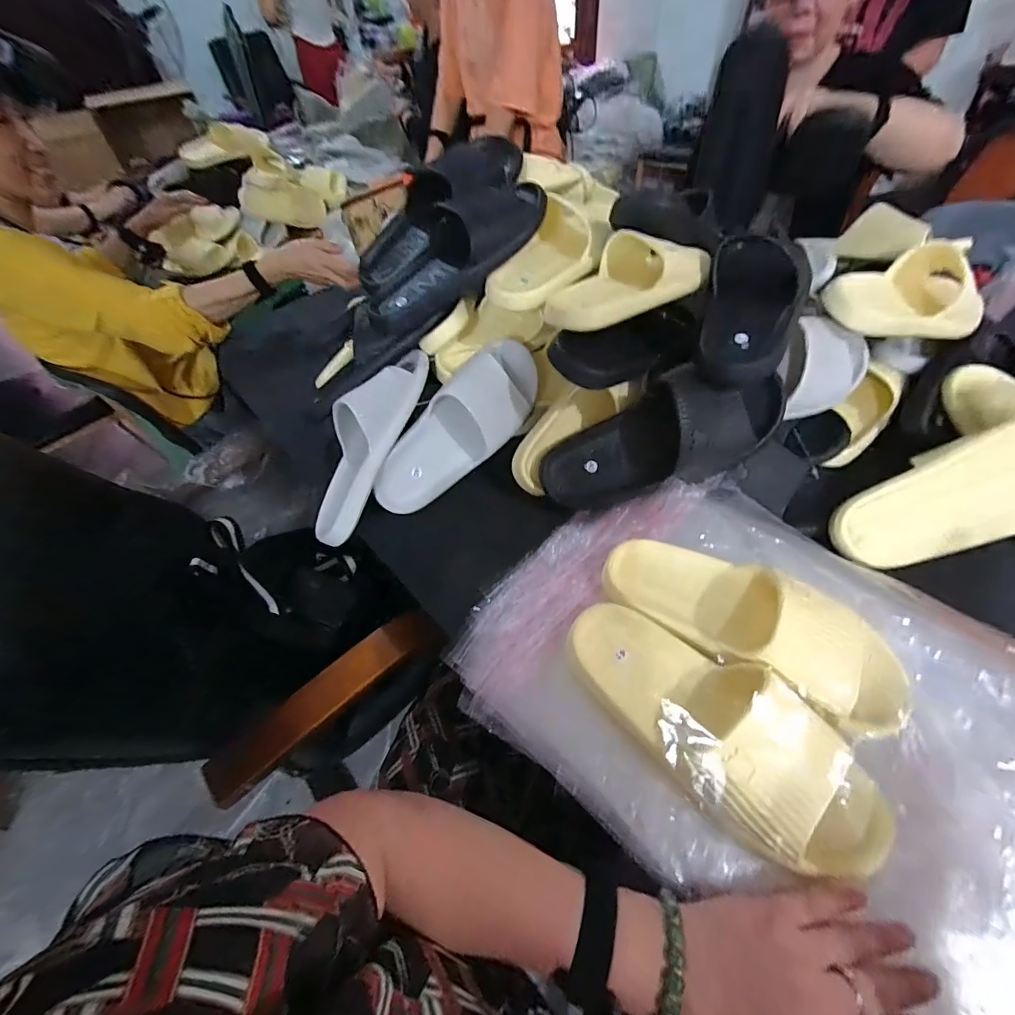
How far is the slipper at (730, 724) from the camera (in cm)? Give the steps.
Opposite edges: (592, 605), (880, 868)
Physical size across the view ≈ 31.2 cm
Size in pixels = √((880 - 592)² + (868 - 605)²) = 390 px
Focal length ≈ 430 px
Distance = focal length · physical size / size in pixels = 430 · 31.2 / 390 = 34.4 cm
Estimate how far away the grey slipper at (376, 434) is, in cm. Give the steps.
Opposite edges: (418, 350), (321, 542)
Physical size across the view ≈ 26.2 cm
Size in pixels = √((418 - 321)² + (542 - 350)²) = 215 px
Distance = focal length · physical size / size in pixels = 430 · 26.2 / 215 = 52.4 cm
